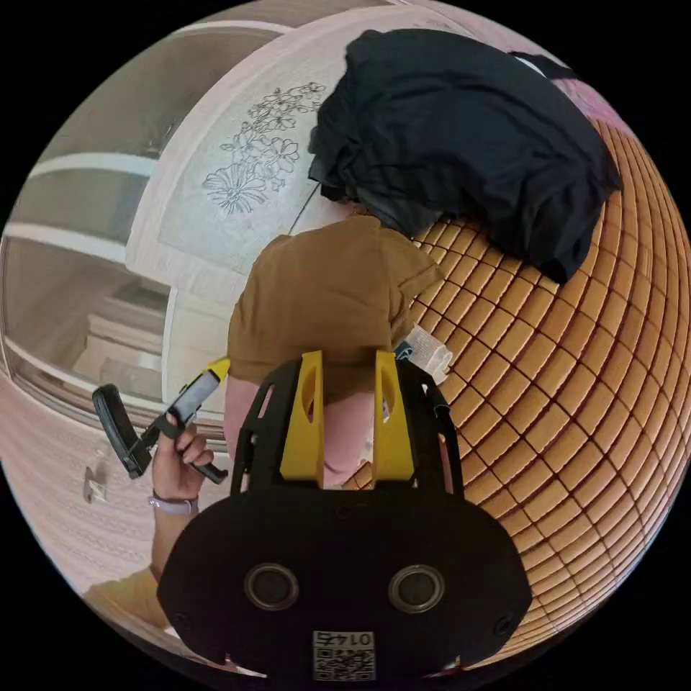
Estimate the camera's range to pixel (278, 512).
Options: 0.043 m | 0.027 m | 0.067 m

0.043 m

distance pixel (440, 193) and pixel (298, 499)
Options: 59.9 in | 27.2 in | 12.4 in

12.4 in

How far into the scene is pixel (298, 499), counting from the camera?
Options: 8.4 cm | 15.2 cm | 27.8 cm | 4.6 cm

4.6 cm

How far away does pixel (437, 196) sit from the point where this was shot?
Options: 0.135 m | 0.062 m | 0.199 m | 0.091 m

0.199 m

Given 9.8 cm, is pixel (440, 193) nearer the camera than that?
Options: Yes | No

No

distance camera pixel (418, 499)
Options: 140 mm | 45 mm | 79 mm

45 mm

